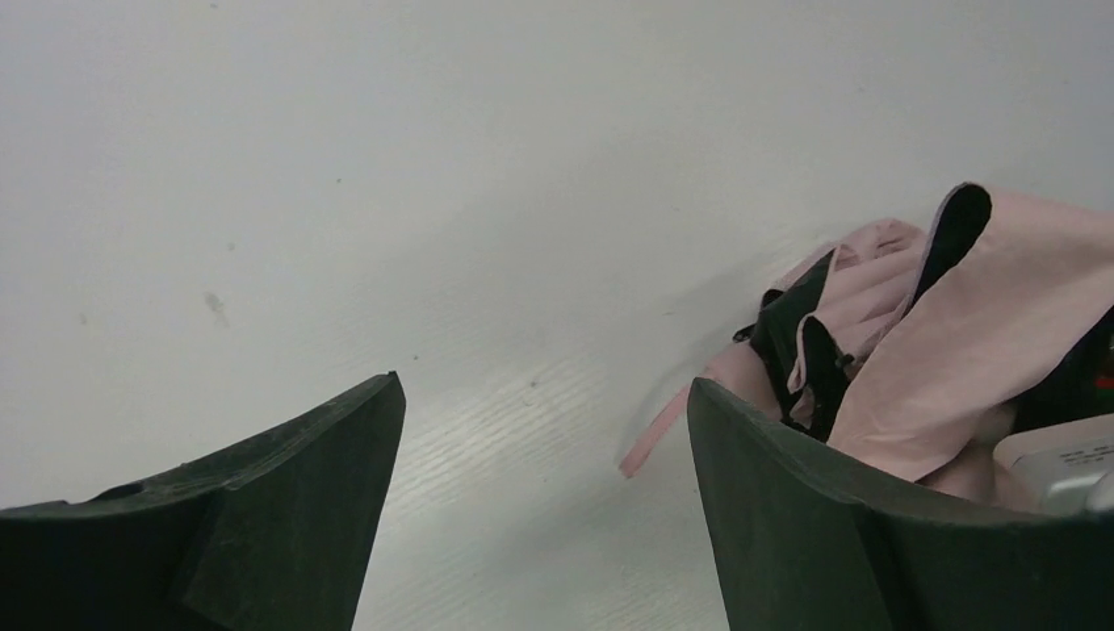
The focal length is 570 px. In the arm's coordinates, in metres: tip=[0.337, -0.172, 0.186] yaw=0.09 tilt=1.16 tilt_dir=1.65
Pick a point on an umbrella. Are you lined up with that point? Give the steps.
Umbrella: at (999, 303)
Where the gripper would land if lowered vertically: (552, 435)
Offset right in the picture ≈ 0.144 m
Offset up in the picture ≈ 0.032 m
Picture right, in the arm's axes = (cos(yaw), sin(yaw)) = (cos(0.09), sin(0.09)) = (0.996, 0.090)
Picture up, in the arm's axes = (-sin(yaw), cos(yaw)) = (-0.090, 0.996)
Move = offset right × picture right + offset up × picture up = 0.144 × (0.996, 0.090) + 0.032 × (-0.090, 0.996) = (0.141, 0.045) m
New position = tip + move = (0.337, -0.172) + (0.141, 0.045) = (0.478, -0.127) m
Distance to move = √(0.141² + 0.045²) = 0.148 m
Lined up (within 0.02 m)? 0.148 ≥ 0.02, so no
